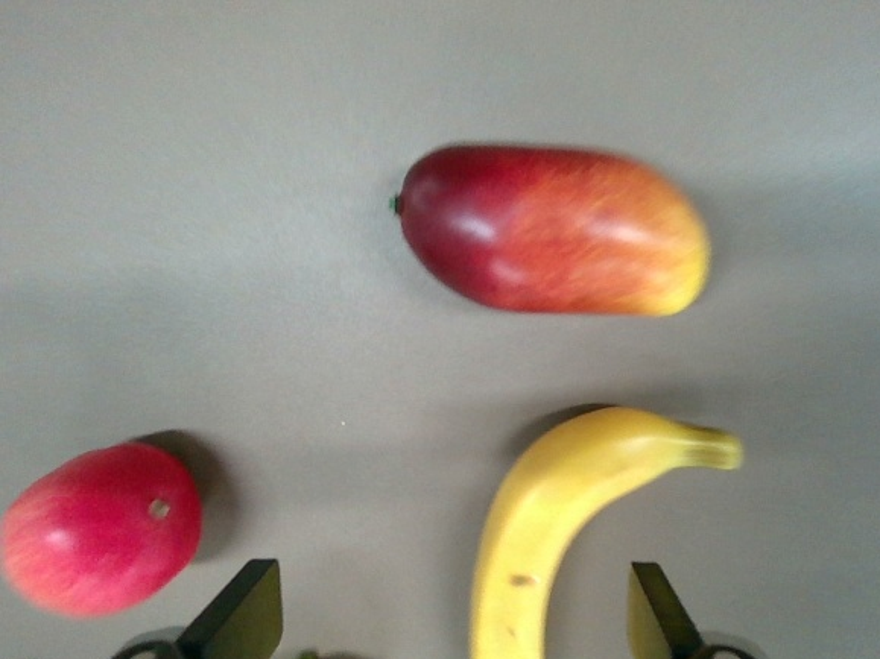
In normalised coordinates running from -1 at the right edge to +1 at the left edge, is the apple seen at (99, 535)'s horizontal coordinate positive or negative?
positive
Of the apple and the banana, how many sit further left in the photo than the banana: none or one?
one
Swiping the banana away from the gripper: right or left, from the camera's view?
right
